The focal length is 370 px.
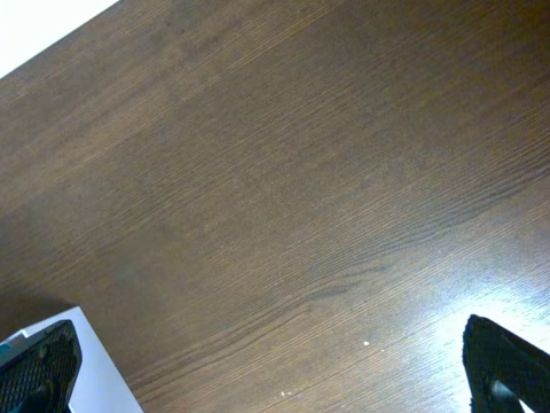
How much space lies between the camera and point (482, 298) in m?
0.40

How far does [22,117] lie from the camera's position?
42.8cm

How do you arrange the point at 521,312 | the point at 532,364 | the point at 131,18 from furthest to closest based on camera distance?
the point at 131,18
the point at 521,312
the point at 532,364

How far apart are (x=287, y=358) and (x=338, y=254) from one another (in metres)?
0.13

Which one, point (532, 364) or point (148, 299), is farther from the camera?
point (148, 299)

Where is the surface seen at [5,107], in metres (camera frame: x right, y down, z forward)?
(-0.326, -0.120, 0.430)

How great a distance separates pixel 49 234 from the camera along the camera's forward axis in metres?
0.42

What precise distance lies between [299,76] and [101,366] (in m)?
0.39

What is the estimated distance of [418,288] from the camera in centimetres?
40.4

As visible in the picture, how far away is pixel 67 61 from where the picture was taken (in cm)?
42.8

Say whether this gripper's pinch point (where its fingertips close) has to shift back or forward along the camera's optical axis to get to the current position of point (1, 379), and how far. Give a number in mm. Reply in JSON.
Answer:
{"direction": "back", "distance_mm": 30}

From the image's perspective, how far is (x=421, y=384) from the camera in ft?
1.32

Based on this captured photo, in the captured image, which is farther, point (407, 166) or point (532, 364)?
point (407, 166)

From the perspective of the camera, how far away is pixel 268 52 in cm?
41.8

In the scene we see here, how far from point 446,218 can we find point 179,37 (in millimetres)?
360

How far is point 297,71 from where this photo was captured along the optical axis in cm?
41.6

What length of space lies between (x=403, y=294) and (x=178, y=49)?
372mm

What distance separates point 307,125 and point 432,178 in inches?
5.75

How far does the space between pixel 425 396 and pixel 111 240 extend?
0.39 meters

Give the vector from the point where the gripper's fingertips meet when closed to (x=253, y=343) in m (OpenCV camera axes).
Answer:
(-0.019, 0.117, 0.315)

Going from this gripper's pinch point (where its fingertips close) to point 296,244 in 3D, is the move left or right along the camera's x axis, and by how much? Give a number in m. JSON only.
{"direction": "right", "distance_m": 0.027}

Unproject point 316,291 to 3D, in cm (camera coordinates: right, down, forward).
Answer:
(4.5, 9.3, 40.9)

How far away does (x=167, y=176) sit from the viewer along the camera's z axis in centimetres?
41.9

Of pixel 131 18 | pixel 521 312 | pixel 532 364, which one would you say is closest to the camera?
pixel 532 364

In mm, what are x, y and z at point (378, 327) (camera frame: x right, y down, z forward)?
(111, 130, 405)

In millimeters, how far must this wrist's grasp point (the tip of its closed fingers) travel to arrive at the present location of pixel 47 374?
47
